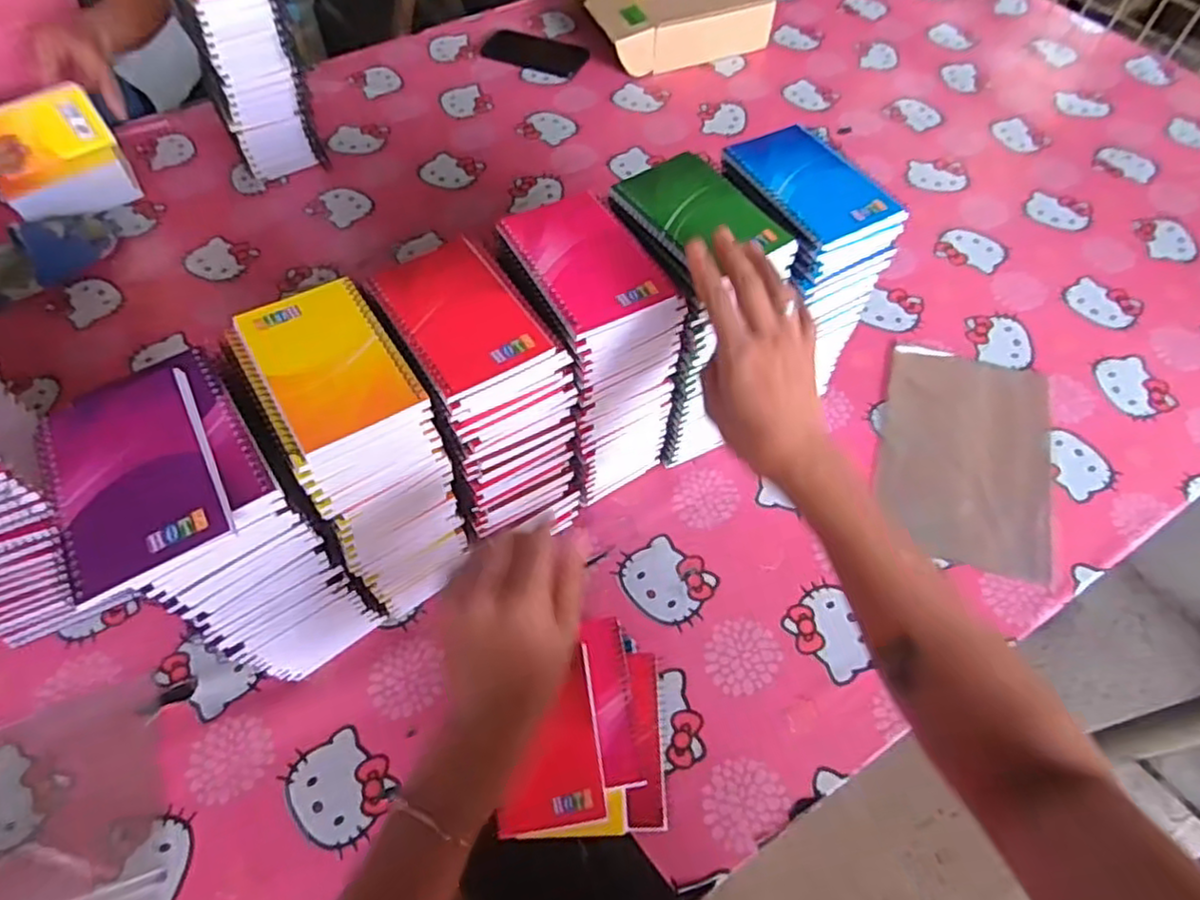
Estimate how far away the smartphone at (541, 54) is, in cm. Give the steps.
Edge pixels: (483, 42), (584, 65)
Actual size across the view ~ 16.5 cm
Apparent size = sqrt((584 - 483)**2 + (65 - 42)**2) = 104 px
Focal length ~ 690 px
Depth = focal length * actual size / apparent size = 690 * 16.5 / 104 = 109.5 cm
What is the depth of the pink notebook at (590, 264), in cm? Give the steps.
Edge pixels: (580, 195), (677, 325)
Actual size across the view ~ 11.9 cm
Apparent size = sqrt((677 - 580)**2 + (325 - 195)**2) = 162 px
Depth = focal length * actual size / apparent size = 690 * 11.9 / 162 = 50.7 cm
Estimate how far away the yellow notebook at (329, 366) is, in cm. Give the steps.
Edge pixels: (292, 295), (364, 428)
Actual size across the view ~ 9.8 cm
Apparent size = sqrt((364 - 292)**2 + (428 - 295)**2) = 151 px
Depth = focal length * actual size / apparent size = 690 * 9.8 / 151 = 44.8 cm
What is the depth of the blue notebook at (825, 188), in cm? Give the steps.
Edge pixels: (723, 150), (905, 218)
Actual size across the view ~ 15.4 cm
Apparent size = sqrt((905 - 723)**2 + (218 - 150)**2) = 194 px
Depth = focal length * actual size / apparent size = 690 * 15.4 / 194 = 54.8 cm
